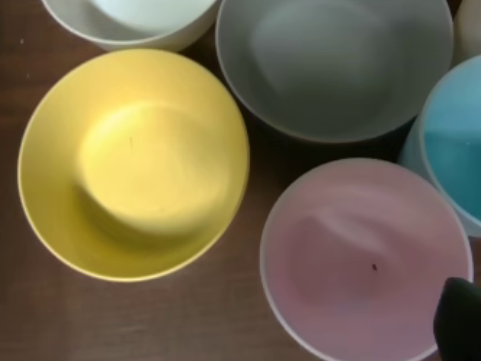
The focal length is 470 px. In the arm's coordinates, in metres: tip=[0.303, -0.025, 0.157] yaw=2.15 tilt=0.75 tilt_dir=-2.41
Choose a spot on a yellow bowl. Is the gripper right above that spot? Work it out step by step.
Yellow bowl: pixel (135, 162)
Spot straight below the gripper: (247, 298)
Offset right in the picture ~ -0.064 m
Offset up in the picture ~ 0.077 m
Picture right, in the arm's axes = (cos(yaw), sin(yaw)) = (cos(2.15), sin(2.15)) = (-0.547, 0.837)
Picture up, in the arm's axes = (-sin(yaw), cos(yaw)) = (-0.837, -0.547)
Move = offset right * picture right + offset up * picture up = -0.064 * (-0.547, 0.837) + 0.077 * (-0.837, -0.547) = (-0.029, -0.096) m
New position = tip + move = (0.303, -0.025) + (-0.029, -0.096) = (0.274, -0.121) m
Distance to move = sqrt((-0.029)**2 + (-0.096)**2) = 0.100 m
Lined up (within 0.02 m)? 0.100 >= 0.02, so no
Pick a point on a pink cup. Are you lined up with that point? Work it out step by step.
Pink cup: pixel (366, 263)
Spot straight below the gripper: (247, 298)
Offset right in the picture ~ 0.063 m
Offset up in the picture ~ 0.018 m
Picture right, in the arm's axes = (cos(yaw), sin(yaw)) = (cos(2.15), sin(2.15)) = (-0.547, 0.837)
Picture up, in the arm's axes = (-sin(yaw), cos(yaw)) = (-0.837, -0.547)
Move = offset right * picture right + offset up * picture up = 0.063 * (-0.547, 0.837) + 0.018 * (-0.837, -0.547) = (-0.050, 0.043) m
New position = tip + move = (0.303, -0.025) + (-0.050, 0.043) = (0.253, 0.018) m
Distance to move = sqrt((-0.050)**2 + 0.043**2) = 0.066 m
Lined up (within 0.02 m)? 0.066 >= 0.02, so no
